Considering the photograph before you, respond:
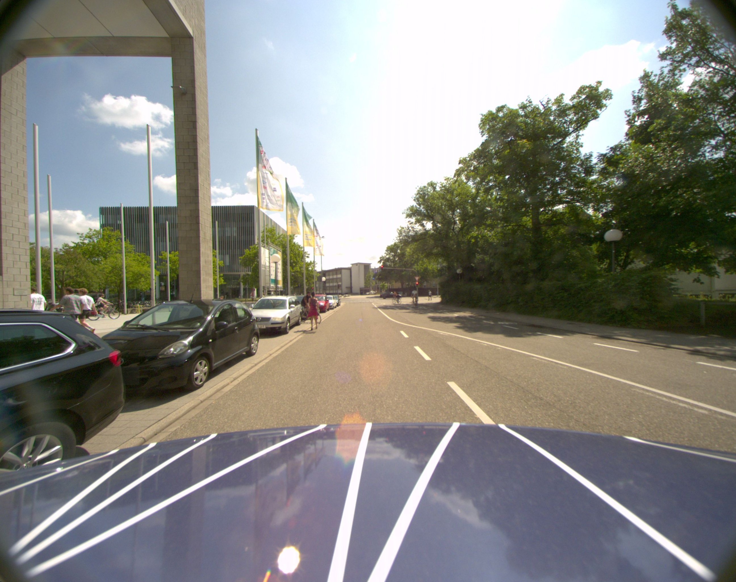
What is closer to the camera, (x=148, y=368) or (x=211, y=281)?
(x=148, y=368)

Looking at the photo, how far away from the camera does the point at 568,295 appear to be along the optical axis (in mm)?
12342

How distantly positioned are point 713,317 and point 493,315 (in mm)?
8603

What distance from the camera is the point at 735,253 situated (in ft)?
31.9

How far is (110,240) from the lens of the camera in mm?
41493

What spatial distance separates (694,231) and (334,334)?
15.2m

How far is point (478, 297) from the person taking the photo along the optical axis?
21.6 m

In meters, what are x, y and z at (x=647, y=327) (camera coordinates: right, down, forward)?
(9.97, 1.20, 9.25)

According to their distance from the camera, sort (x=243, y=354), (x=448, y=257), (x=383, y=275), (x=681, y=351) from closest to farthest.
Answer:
(x=243, y=354) < (x=681, y=351) < (x=448, y=257) < (x=383, y=275)

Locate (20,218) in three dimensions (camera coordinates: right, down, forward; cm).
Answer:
(-1062, -230, 786)

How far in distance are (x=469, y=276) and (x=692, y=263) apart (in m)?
18.1

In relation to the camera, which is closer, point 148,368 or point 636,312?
point 148,368

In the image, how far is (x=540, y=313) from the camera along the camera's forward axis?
47.6 feet

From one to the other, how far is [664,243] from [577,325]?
4.47 metres

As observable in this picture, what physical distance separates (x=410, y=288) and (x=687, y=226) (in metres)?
64.1

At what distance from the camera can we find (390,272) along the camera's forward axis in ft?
235

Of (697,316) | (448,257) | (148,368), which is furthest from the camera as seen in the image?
(448,257)

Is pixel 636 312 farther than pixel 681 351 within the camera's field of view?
Yes

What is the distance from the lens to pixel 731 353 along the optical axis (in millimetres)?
6237

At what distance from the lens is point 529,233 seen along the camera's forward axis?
18920 millimetres

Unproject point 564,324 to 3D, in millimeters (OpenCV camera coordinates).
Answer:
(8748, 1397, 11613)

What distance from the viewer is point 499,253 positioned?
51.1 ft

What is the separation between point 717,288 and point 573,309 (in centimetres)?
1761
